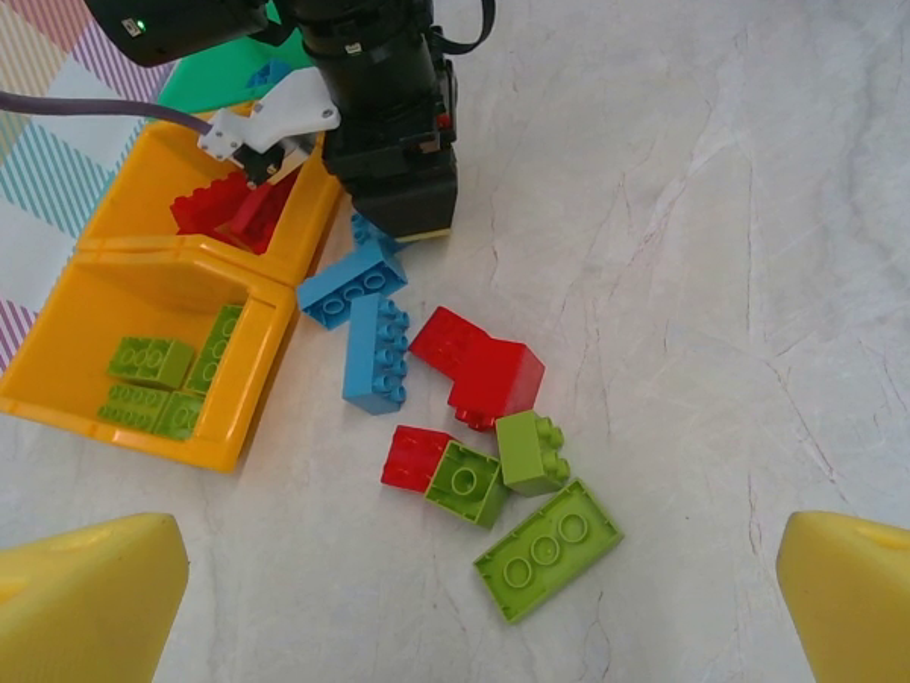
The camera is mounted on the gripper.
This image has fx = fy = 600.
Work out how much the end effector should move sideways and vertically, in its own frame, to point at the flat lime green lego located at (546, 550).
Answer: 1.2 in right; 5.4 in down
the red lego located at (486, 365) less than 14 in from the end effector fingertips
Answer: yes
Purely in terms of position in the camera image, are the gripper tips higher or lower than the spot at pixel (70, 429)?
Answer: lower
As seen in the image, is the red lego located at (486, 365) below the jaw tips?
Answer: no
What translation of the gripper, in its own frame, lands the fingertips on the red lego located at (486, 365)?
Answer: 0.2 in right; 3.1 in down; 7.5 in forward
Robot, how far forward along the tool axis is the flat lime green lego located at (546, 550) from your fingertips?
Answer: 5.0 in
